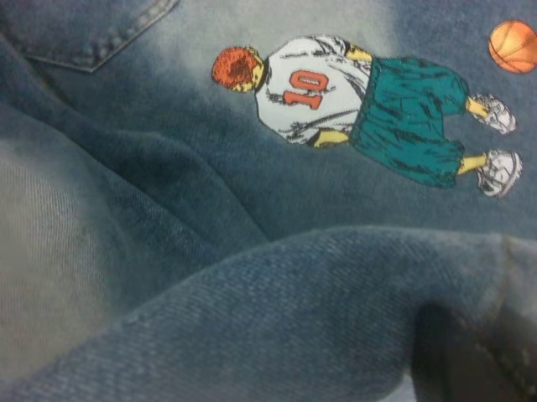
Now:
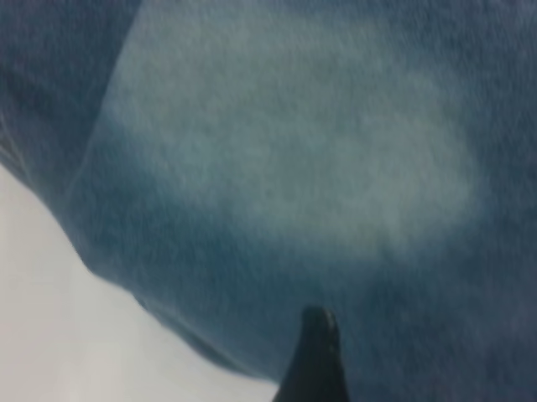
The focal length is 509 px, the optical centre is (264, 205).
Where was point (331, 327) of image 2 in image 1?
on the gripper
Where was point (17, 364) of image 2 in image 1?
out of view
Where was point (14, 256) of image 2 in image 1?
out of view
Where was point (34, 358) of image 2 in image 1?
out of view
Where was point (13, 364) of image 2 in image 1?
out of view
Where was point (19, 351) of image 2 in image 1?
out of view
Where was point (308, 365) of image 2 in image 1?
on the gripper
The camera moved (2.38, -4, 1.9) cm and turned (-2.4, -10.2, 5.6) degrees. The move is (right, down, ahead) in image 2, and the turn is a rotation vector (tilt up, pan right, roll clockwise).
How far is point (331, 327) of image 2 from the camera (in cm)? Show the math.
Same point in image 1: it moves with the camera, so can't triangulate
Depth by eye ~ 11.0 cm
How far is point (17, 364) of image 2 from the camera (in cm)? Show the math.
Same point in image 1: out of view, so can't triangulate
Depth by eye ~ 33.9 cm
